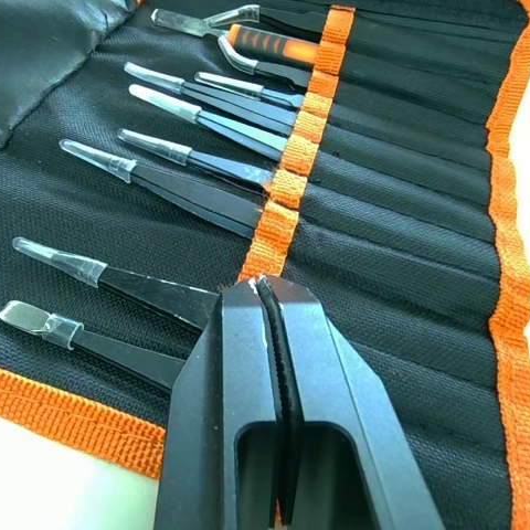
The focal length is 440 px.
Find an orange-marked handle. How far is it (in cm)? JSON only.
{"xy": [254, 43], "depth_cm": 18.0}
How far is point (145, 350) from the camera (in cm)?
10.6
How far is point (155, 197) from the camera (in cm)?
13.6
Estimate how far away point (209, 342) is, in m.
0.073
